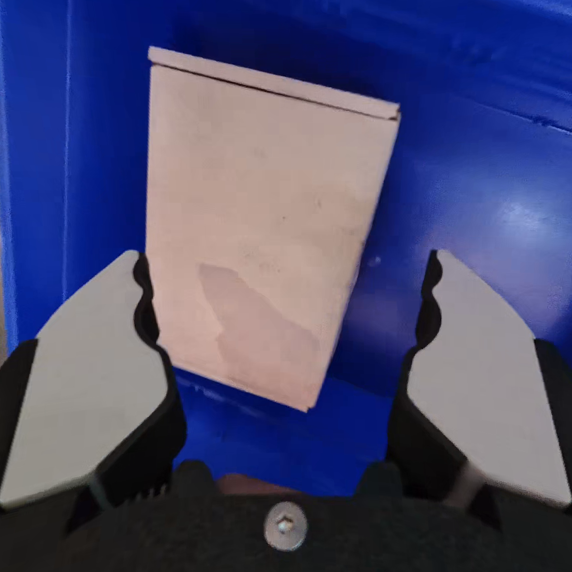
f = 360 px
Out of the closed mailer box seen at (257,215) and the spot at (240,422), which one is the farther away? I think the spot at (240,422).
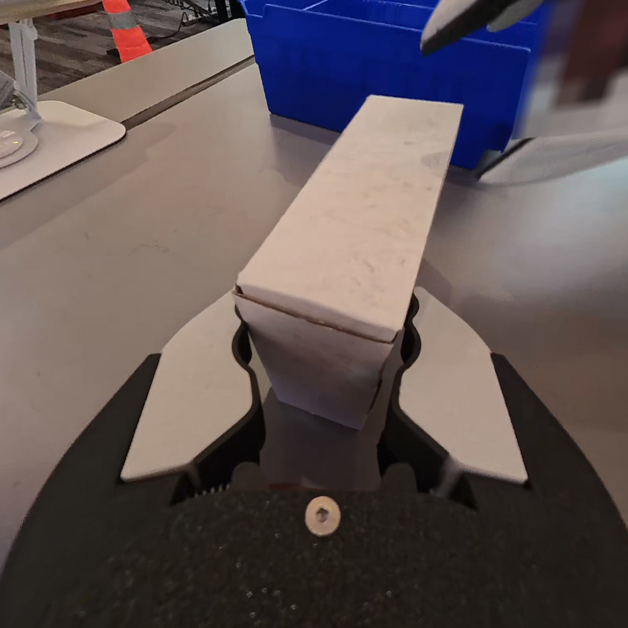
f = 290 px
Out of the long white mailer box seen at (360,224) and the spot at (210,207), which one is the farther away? I think the spot at (210,207).
